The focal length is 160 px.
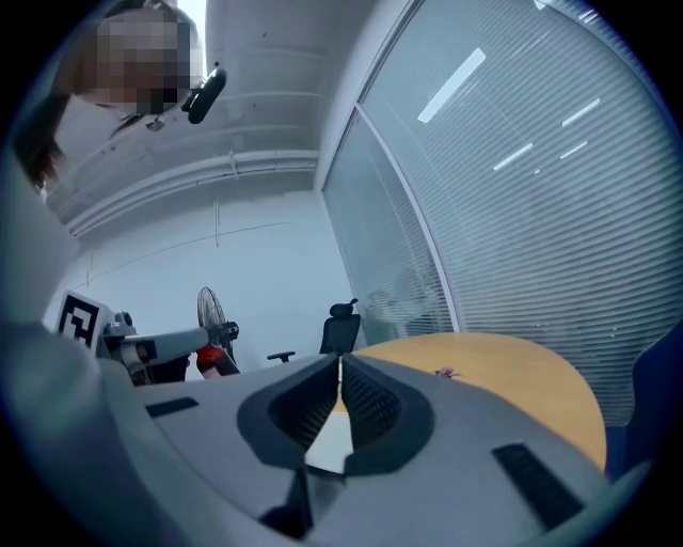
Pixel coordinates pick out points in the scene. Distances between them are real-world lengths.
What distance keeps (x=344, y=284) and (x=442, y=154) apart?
150.0 cm

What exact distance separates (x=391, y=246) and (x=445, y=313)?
0.527 m

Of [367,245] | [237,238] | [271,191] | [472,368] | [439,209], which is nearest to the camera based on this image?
[472,368]

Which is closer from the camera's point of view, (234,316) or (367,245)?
(367,245)

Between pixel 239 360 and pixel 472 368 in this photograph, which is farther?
pixel 239 360

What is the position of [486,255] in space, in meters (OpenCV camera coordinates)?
(0.561, -0.076, 0.513)

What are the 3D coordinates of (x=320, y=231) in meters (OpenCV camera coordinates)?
(-0.298, -0.542, 1.938)

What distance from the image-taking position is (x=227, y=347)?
110.2 centimetres

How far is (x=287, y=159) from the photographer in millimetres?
1618

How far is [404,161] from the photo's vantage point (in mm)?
735

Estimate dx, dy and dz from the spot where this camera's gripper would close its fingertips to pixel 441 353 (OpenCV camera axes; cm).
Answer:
(40.3, 26.8, 45.7)

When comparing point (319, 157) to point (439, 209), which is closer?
point (439, 209)

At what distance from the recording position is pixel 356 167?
44.19 inches

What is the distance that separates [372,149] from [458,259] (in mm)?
886

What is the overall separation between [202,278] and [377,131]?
6.879 ft

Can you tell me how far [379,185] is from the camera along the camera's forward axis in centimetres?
97.1

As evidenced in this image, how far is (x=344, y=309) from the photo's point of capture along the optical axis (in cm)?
141.6

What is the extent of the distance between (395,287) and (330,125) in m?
1.664

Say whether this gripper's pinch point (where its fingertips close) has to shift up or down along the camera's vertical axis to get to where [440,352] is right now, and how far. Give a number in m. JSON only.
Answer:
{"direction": "down", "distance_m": 0.268}

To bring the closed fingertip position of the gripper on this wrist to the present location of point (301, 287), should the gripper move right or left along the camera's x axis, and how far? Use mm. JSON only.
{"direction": "left", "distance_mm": 466}

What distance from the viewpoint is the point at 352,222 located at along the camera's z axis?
4.555ft

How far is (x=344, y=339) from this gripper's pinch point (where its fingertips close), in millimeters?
1236

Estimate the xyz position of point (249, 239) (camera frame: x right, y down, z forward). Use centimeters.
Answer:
(-110.7, -40.7, 167.9)

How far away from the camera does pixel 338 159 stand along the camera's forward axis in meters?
1.325

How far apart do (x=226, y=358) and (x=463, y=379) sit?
57.2 cm

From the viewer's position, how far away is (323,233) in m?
1.940

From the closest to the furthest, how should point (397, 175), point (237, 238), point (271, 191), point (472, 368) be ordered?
point (472, 368), point (397, 175), point (237, 238), point (271, 191)
